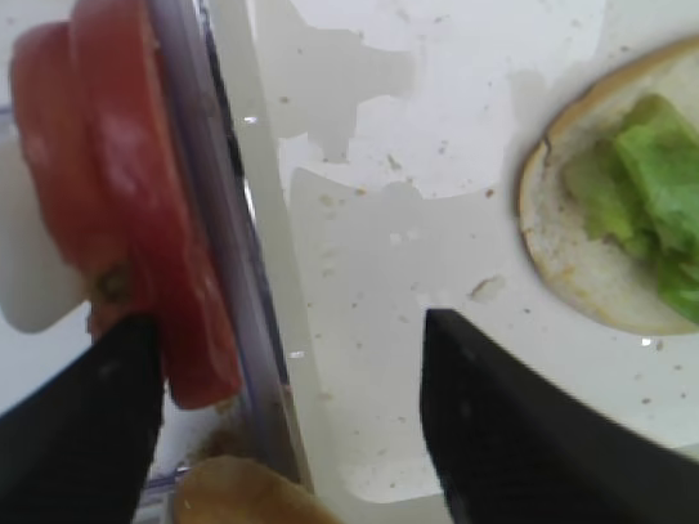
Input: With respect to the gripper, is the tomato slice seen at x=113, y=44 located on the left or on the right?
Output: Compared with the jaws, the tomato slice seen at x=113, y=44 is off to the left.
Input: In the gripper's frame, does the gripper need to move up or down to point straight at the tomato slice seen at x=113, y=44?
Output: In the gripper's own frame, pointing straight at the tomato slice seen at x=113, y=44 requires the gripper to move up.
